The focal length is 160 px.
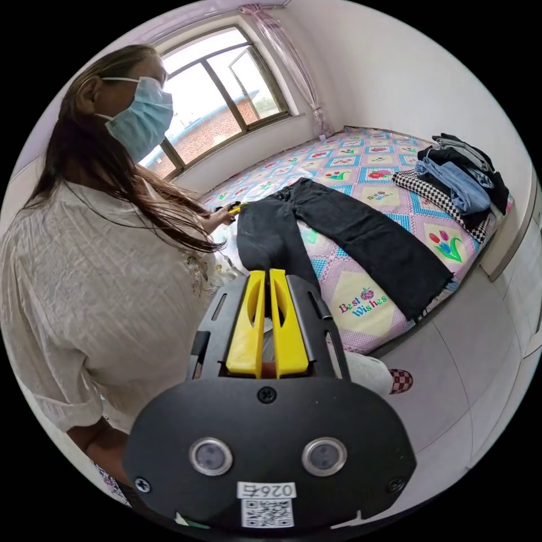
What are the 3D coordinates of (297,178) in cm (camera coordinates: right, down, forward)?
(15.8, -58.0, 83.9)

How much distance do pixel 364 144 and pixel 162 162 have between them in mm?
2005

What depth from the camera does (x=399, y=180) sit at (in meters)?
0.46

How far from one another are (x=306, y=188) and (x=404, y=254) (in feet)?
1.80

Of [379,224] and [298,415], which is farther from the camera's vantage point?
[379,224]

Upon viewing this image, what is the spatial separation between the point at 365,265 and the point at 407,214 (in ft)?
0.95

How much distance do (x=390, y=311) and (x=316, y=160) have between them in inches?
44.15

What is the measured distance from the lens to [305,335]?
0.235 ft

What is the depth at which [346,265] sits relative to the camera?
1.311 feet

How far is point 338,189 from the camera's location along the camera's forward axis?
621mm

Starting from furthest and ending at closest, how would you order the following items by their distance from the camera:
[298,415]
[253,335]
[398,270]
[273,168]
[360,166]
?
1. [273,168]
2. [360,166]
3. [398,270]
4. [253,335]
5. [298,415]

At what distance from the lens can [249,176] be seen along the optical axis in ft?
4.06

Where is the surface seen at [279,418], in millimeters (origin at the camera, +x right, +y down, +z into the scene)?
(2, 45, 38)

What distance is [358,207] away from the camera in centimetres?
49.2

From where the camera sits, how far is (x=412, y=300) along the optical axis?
268 mm

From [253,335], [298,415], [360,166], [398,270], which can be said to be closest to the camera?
[298,415]

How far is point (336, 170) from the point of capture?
2.429 ft

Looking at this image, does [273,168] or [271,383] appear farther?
[273,168]

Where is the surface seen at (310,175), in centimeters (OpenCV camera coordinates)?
(22.6, -57.8, 80.4)

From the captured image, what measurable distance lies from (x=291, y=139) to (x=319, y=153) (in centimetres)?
57.1

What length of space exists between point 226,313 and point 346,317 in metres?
0.32

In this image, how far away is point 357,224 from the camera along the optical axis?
17.69 inches

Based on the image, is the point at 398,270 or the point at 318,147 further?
the point at 318,147
